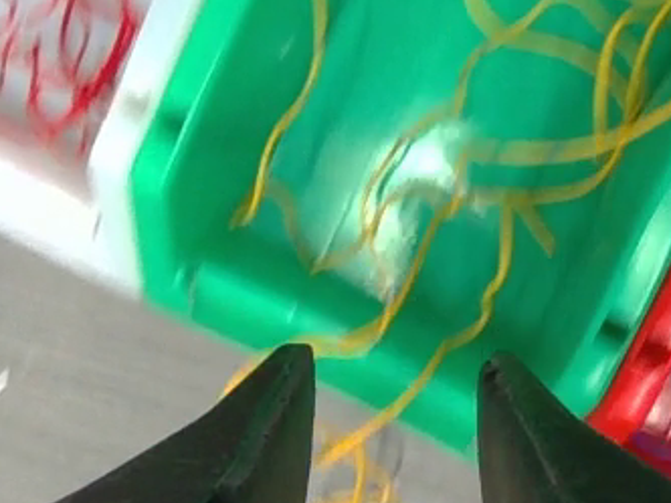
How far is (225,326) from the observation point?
0.250 meters

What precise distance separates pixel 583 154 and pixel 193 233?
0.385 ft

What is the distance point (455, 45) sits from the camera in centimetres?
26.5

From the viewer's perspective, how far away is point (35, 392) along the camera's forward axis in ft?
1.007

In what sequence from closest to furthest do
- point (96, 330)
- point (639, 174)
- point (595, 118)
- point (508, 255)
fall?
point (639, 174), point (595, 118), point (508, 255), point (96, 330)

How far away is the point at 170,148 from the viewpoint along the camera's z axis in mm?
207

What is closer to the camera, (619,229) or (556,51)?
(619,229)

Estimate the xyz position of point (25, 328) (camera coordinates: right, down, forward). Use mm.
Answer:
(-104, 26, 305)

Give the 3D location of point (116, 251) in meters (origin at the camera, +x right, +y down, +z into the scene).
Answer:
(-0.059, 0.000, 0.244)

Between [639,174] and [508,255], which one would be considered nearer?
[639,174]

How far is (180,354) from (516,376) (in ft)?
0.619

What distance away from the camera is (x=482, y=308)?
0.270m

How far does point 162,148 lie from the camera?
0.207m

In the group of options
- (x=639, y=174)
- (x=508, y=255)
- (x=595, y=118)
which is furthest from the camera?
(x=508, y=255)

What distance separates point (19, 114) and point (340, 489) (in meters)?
0.160

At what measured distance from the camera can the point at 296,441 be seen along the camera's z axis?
0.122 metres

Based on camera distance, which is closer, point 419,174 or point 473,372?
point 473,372

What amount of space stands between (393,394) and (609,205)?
0.257ft

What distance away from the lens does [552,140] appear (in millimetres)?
262

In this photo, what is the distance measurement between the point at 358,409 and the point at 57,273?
11.1cm

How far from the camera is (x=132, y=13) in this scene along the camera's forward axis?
0.921ft

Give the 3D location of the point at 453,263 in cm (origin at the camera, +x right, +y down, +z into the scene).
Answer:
(3.8, 0.4, 27.2)

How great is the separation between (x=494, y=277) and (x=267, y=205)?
0.246 ft
